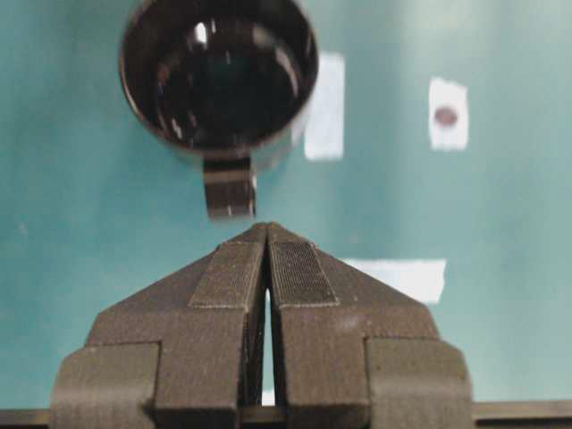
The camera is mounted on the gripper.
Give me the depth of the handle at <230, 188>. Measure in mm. About 196 millimeters
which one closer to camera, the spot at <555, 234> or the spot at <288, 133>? The spot at <288, 133>
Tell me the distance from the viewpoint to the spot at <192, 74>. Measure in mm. About 252 millimeters
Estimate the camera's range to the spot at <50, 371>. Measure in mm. About 253 millimeters
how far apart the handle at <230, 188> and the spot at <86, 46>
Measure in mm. About 125 millimeters
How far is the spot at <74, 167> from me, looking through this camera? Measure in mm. About 263 millimeters
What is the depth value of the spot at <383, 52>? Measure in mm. About 266 millimeters
